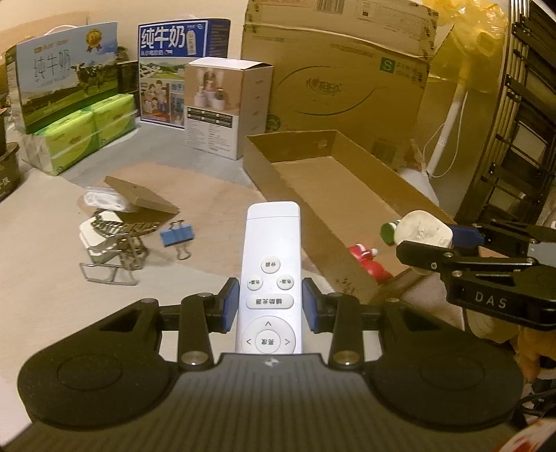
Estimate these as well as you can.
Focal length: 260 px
What's the distance from my viewpoint to the surface at x=156, y=317 (millimeters)?
Answer: 84 mm
depth from camera for the surface at x=190, y=339
I need it in millimeters.
Answer: 69 mm
What depth would a depth sensor at the camera report for the surface at x=460, y=266 (millimeters)?
Answer: 124 mm
Could you estimate how far the surface at x=353, y=43 is from the camera (millimeters)?
Answer: 397 mm
What is the depth value of the surface at x=473, y=86 (millimeters)?
Answer: 638 mm
Depth of the surface at x=293, y=222 from the viewer (millimeters)?
Answer: 173 mm
